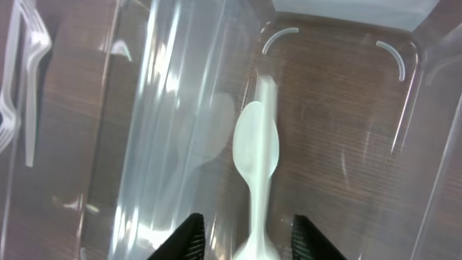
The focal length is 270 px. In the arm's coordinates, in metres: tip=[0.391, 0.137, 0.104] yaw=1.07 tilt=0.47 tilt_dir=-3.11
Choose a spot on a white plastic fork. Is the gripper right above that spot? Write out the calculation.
White plastic fork: at (11, 124)
Spot straight below the gripper: (284, 170)
Error right in the image ≈ -0.288 m
Error up in the image ≈ 0.031 m
Image right, in the arm's axes = (cos(yaw), sin(yaw)) = (cos(1.07), sin(1.07)) = (0.480, 0.877)
Image up, in the arm's axes = (-sin(yaw), cos(yaw)) = (-0.877, 0.480)
Move = error right * image right + error up * image up = -0.288 * (0.480, 0.877) + 0.031 * (-0.877, 0.480) = (-0.165, -0.238) m
Target = tip + move = (0.391, 0.137) + (-0.165, -0.238) = (0.226, -0.101) m
Distance to move = sqrt((-0.165)^2 + (-0.238)^2) = 0.290 m
Lined up (within 0.02 m)? 0.290 >= 0.02, so no
